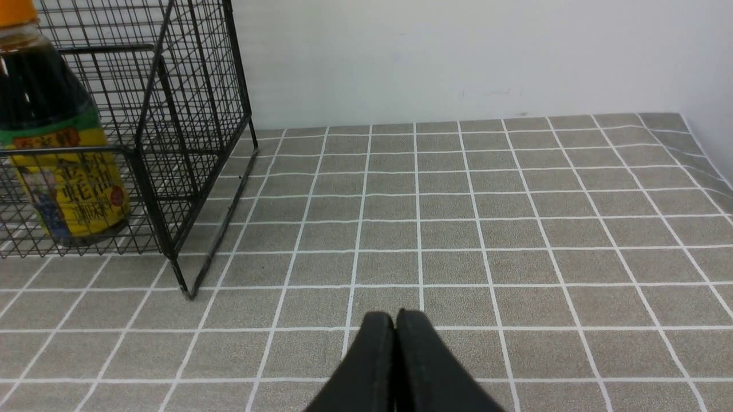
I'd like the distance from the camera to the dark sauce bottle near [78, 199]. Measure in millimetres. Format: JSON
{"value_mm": 371}
